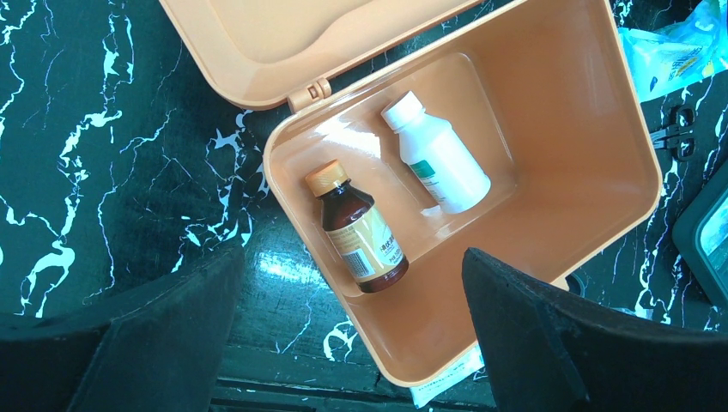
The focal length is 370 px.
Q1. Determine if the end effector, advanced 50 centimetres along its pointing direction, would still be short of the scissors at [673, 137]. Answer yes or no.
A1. no

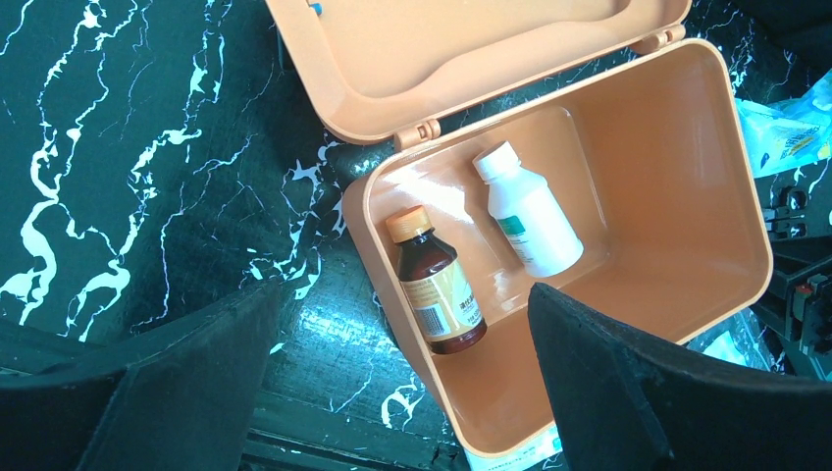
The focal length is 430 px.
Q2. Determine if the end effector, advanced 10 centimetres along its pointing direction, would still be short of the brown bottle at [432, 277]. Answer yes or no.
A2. no

